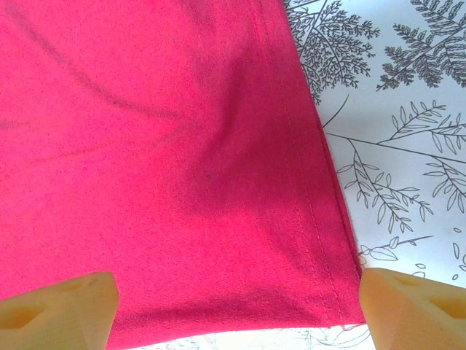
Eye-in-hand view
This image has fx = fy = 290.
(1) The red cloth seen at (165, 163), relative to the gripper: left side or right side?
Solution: Left
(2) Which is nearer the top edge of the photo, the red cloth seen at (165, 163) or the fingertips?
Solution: The red cloth seen at (165, 163)
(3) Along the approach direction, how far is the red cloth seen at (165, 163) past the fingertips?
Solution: 0.089 meters
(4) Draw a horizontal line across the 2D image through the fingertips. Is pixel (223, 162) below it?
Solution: No
